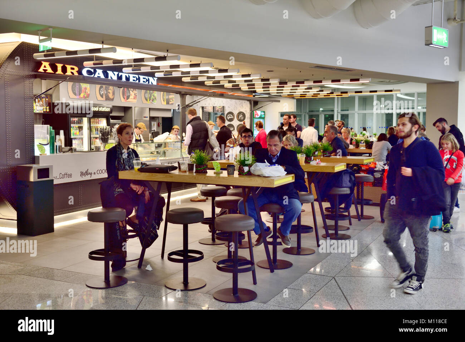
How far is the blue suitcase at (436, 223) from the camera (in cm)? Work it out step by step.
Edge pixels: (435, 215), (435, 231)
Physical size ≈ 24.0 cm
Apparent size = 231 − 215 = 16 px
Focal length ≈ 430 px
Distance = focal length × physical size / apparent size = 430 × 24.0 / 16 = 645.0 cm
